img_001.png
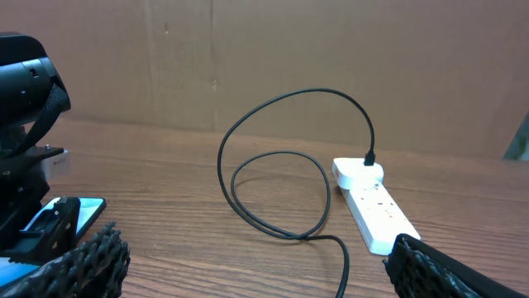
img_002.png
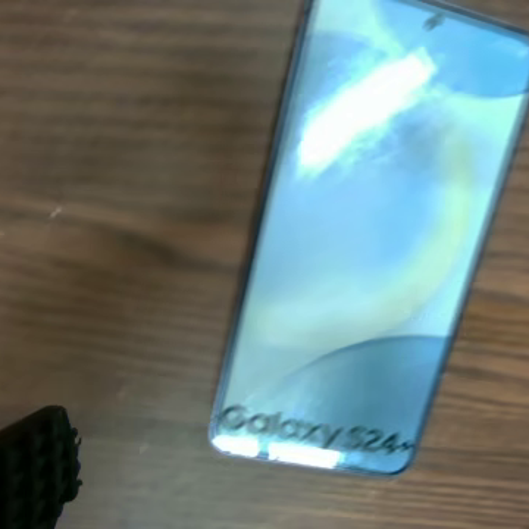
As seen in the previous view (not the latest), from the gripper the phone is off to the left.
